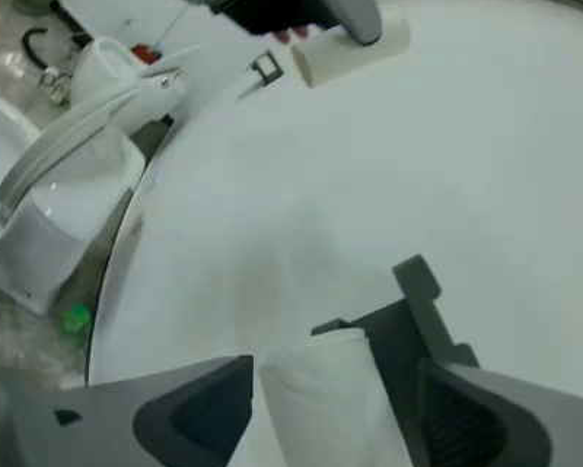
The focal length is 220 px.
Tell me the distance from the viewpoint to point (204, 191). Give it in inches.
22.7 inches
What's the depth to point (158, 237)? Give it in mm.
604 millimetres
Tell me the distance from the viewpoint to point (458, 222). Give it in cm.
20.7 centimetres
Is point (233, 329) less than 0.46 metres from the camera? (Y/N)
Y
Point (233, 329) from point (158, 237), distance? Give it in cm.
44.4 centimetres
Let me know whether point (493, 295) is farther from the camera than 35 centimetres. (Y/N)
N
